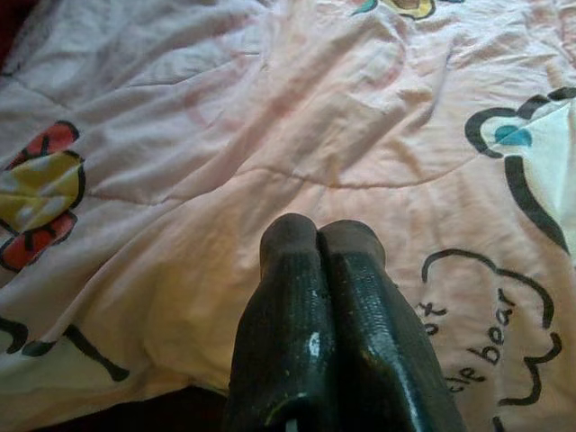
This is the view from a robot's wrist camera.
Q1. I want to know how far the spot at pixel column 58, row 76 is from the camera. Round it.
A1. The depth at the spot at pixel column 58, row 76 is 31 cm.

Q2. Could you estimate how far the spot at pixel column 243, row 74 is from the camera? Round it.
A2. The spot at pixel column 243, row 74 sits 30 cm from the camera.

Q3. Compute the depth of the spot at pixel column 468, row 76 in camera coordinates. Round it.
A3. The camera is separated from the spot at pixel column 468, row 76 by 30 cm.

